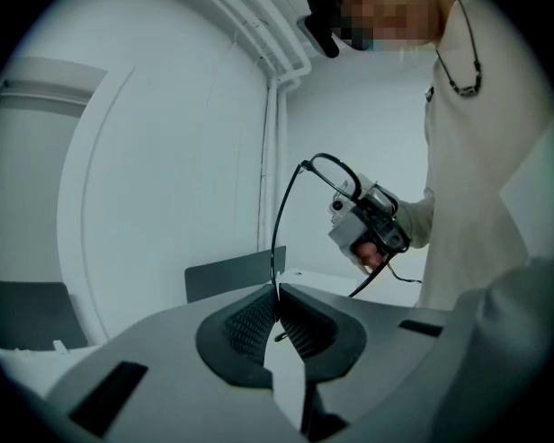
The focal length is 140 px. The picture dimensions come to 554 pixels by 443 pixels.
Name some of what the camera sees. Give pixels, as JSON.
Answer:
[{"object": "glasses", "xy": [274, 230]}]

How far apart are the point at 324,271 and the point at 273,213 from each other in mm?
612

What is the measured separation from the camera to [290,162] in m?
1.145

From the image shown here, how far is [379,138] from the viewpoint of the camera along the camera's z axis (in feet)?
2.610

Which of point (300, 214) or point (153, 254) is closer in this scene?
point (153, 254)

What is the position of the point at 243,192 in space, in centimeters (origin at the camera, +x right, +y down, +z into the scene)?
(-22.8, -19.5, 89.0)

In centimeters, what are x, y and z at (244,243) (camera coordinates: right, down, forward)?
(-22.2, 14.7, 89.7)

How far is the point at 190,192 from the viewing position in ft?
1.909

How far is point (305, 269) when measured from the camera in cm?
107.2

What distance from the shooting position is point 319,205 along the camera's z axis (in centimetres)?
102.7

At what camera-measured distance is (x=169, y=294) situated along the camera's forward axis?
466 mm

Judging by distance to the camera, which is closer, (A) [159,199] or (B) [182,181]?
(A) [159,199]

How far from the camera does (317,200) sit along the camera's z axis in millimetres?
1036

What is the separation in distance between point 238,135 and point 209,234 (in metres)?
0.707

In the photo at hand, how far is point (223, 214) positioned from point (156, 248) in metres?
0.397

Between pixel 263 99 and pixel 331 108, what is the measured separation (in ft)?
2.160

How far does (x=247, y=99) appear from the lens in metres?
0.884

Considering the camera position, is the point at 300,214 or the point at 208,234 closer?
the point at 208,234
